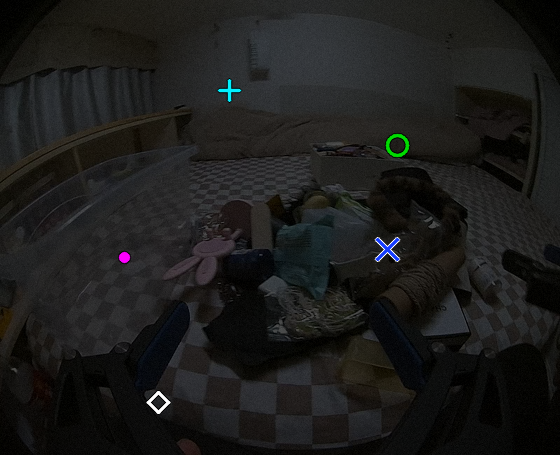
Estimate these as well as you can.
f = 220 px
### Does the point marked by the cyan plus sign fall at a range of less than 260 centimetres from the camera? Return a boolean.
True

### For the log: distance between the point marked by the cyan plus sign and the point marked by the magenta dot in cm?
About 132.4 centimetres

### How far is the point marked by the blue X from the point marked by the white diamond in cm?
About 32.9 centimetres

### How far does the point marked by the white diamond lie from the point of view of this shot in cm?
About 16.5 centimetres

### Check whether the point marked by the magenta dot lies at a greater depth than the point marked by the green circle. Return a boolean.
False

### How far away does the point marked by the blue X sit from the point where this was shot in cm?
About 23.6 centimetres

